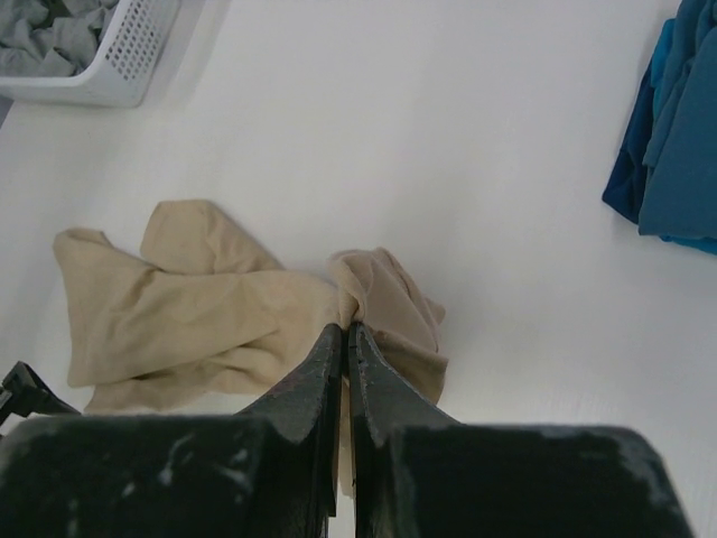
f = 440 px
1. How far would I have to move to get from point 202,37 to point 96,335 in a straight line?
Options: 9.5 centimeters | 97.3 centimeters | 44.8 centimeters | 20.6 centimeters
44.8 centimeters
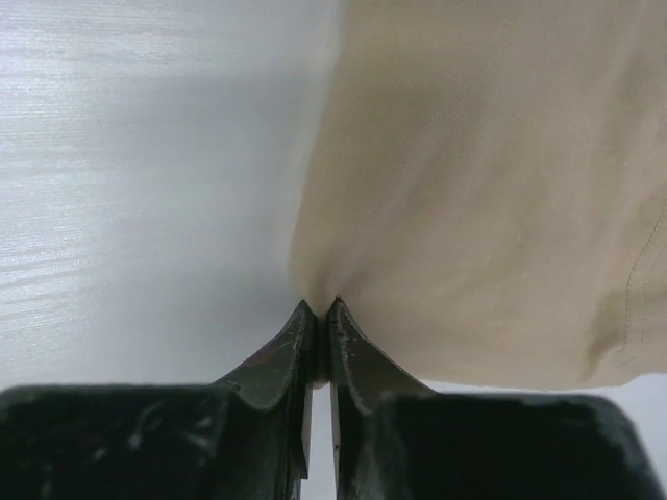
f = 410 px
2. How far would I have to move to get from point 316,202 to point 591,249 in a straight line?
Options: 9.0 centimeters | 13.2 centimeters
13.2 centimeters
